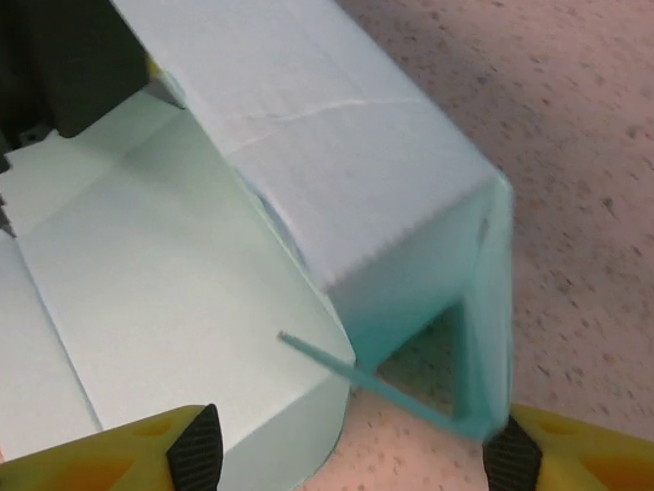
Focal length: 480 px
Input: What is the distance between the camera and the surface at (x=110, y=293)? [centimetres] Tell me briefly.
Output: Estimated at 20.8 centimetres.
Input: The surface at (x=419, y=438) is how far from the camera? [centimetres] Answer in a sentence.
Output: I'd say 16.7 centimetres.
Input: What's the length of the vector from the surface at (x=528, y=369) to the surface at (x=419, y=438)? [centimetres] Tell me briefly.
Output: Roughly 4.6 centimetres in a straight line.
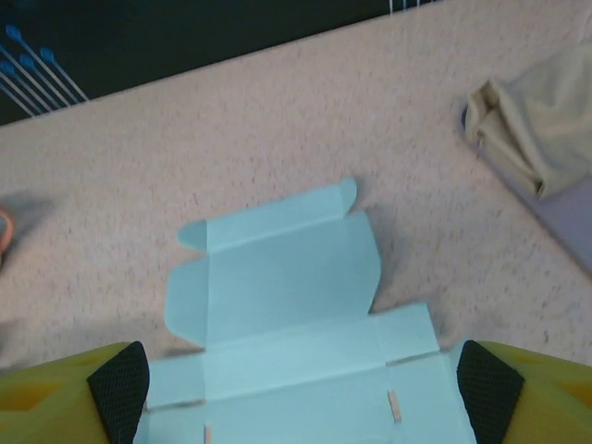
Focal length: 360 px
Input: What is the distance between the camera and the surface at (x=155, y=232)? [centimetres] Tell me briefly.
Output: Estimated at 40.5 centimetres.
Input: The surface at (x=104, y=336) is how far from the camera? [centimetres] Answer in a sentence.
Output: I'd say 35.2 centimetres.
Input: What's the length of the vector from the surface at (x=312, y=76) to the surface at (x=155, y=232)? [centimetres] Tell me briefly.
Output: Roughly 28.0 centimetres in a straight line.
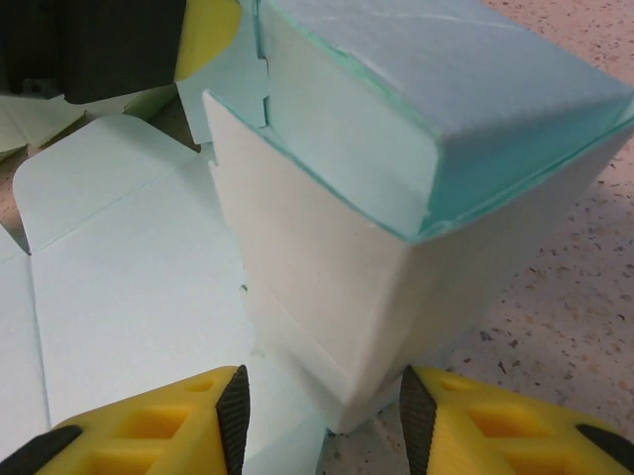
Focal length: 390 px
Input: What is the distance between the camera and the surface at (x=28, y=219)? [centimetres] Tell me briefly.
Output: Estimated at 20.3 centimetres.
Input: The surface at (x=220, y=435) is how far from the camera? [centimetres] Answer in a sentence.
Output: I'd say 7.1 centimetres.
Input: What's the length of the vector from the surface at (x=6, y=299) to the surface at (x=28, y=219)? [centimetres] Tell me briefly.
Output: Roughly 4.4 centimetres in a straight line.
